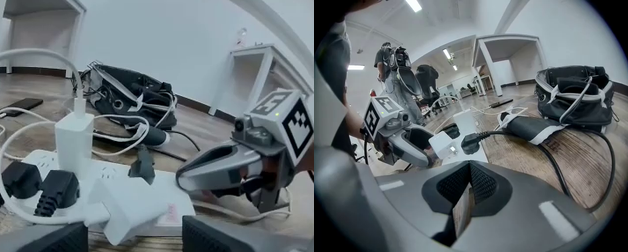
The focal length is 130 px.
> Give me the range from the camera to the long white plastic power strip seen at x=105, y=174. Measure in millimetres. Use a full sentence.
From where the picture was taken, the long white plastic power strip seen at x=105, y=174 is about 153 mm away.
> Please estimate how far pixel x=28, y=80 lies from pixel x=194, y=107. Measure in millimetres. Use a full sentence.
Going straight from pixel x=28, y=80 to pixel x=194, y=107 covers 1612 mm.
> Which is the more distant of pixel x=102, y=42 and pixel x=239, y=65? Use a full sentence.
For pixel x=102, y=42 versus pixel x=239, y=65, the deeper object is pixel x=239, y=65.
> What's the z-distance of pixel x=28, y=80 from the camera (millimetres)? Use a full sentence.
From the lens, pixel x=28, y=80 is about 779 mm away.
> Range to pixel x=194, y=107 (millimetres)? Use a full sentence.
As far as I can tell, pixel x=194, y=107 is 1538 mm from the camera.
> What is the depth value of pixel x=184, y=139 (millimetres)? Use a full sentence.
Looking through the camera, pixel x=184, y=139 is about 441 mm away.
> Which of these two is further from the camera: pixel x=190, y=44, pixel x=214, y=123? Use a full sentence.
Checking pixel x=190, y=44 against pixel x=214, y=123, the farther from the camera turns out to be pixel x=190, y=44.
